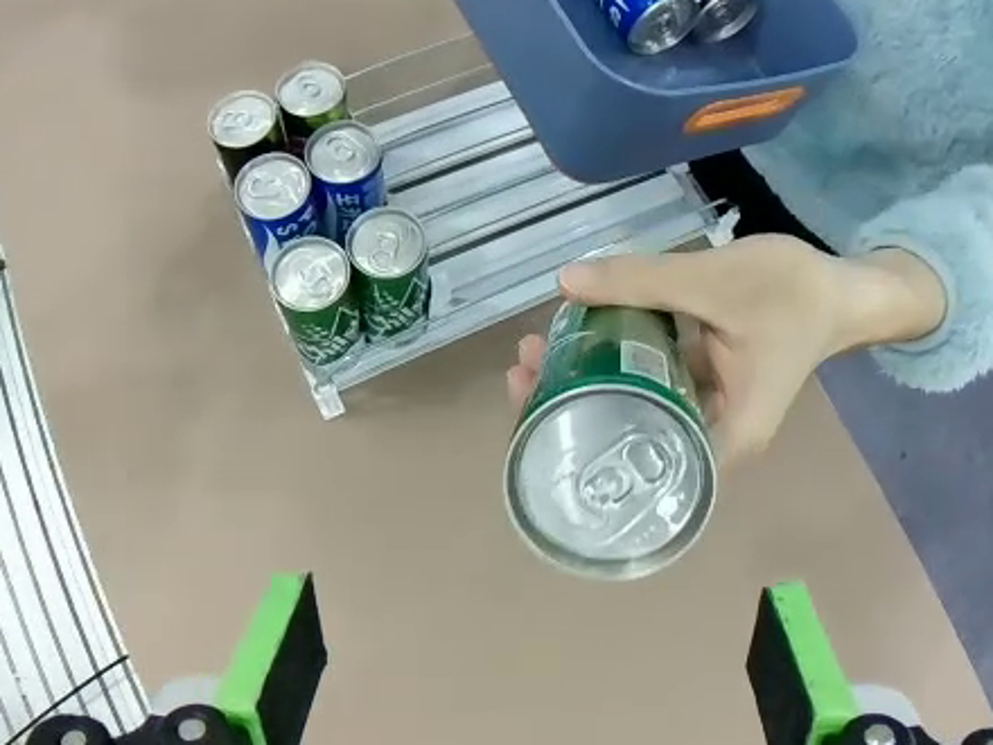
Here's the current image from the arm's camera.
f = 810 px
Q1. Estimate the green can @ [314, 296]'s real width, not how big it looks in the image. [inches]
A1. Approx. 1.9 inches.

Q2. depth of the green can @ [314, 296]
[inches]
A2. Approx. 19.5 inches.

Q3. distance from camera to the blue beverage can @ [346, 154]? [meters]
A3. Approx. 0.531 meters.

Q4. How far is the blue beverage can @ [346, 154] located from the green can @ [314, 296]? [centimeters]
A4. Approx. 10.7 centimeters.

